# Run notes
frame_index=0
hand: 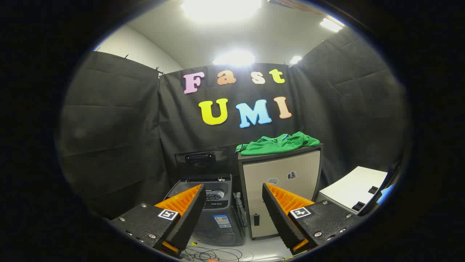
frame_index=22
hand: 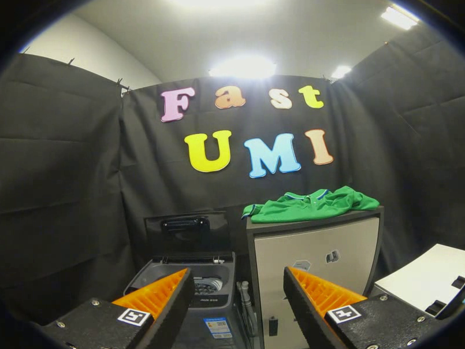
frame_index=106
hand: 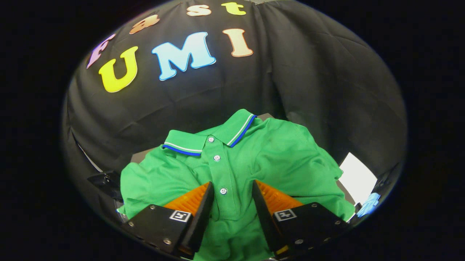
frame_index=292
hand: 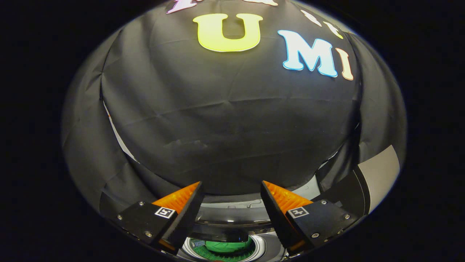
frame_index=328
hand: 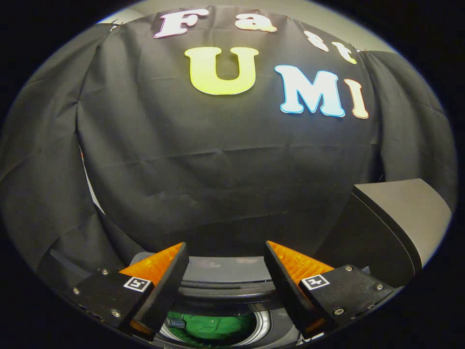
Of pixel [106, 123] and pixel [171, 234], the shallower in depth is pixel [106, 123].
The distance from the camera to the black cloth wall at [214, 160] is 64 cm.
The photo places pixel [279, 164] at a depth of 68 cm.
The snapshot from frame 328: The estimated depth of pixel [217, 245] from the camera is 75 cm.
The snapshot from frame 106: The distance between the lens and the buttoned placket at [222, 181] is 13 cm.
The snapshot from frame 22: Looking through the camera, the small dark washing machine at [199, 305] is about 43 cm away.
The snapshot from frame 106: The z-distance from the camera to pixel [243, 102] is 79 cm.
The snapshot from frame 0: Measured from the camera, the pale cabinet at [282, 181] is 46 cm away.
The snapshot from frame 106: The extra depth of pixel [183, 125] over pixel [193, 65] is 17 cm.
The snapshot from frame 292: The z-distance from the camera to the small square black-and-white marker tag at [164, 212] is 6 cm.
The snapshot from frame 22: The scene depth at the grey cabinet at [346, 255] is 40 cm.
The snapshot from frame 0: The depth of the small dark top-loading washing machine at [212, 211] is 47 cm.
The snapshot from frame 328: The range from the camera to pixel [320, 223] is 81 cm.
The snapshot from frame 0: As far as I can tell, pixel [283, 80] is 130 cm from the camera.
